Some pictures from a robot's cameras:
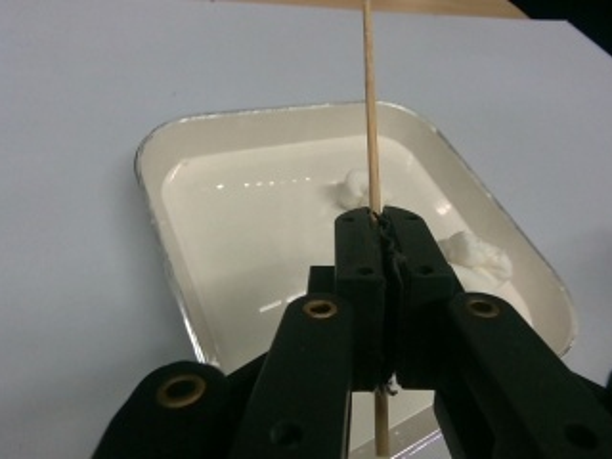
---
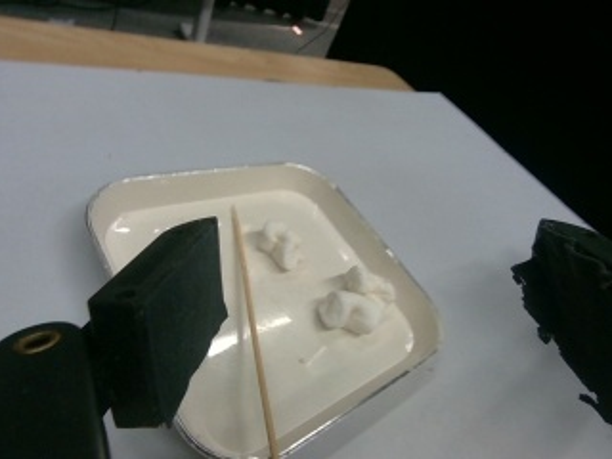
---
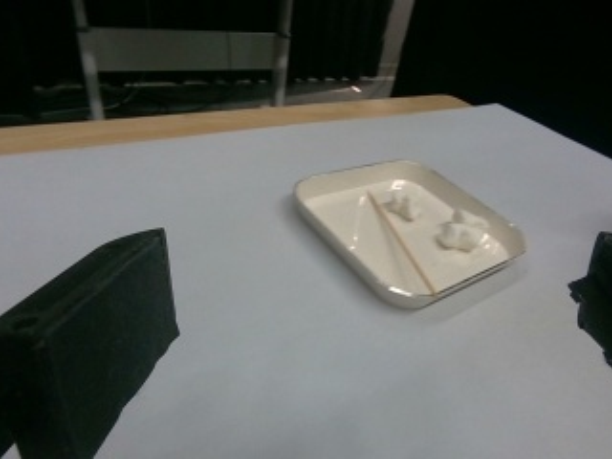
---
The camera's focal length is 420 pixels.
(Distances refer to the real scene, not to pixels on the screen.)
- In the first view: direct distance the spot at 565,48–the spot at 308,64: 296 mm
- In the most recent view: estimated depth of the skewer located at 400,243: 320 mm
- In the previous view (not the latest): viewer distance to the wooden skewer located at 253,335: 199 mm
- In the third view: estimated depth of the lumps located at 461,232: 321 mm
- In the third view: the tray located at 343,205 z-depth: 352 mm
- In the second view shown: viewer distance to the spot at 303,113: 373 mm
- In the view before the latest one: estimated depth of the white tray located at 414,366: 202 mm
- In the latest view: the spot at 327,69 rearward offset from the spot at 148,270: 2294 mm
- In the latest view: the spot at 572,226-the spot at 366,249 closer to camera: the spot at 366,249
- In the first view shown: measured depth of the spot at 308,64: 265 mm
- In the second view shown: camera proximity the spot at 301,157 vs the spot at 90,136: the spot at 90,136
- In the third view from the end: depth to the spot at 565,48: 393 mm
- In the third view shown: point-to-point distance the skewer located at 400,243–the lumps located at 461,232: 51 mm
